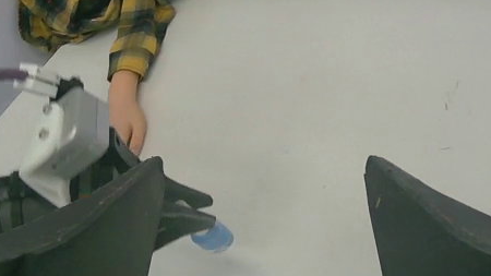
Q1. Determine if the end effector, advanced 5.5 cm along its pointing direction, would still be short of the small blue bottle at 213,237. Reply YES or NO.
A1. YES

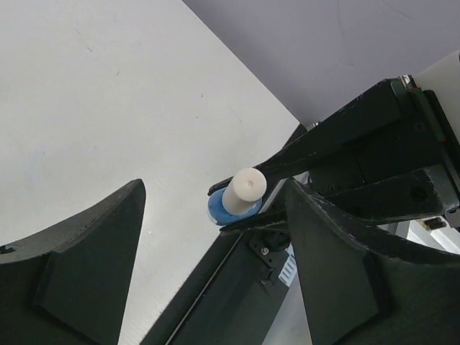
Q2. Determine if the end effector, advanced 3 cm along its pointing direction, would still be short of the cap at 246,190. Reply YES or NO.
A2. NO

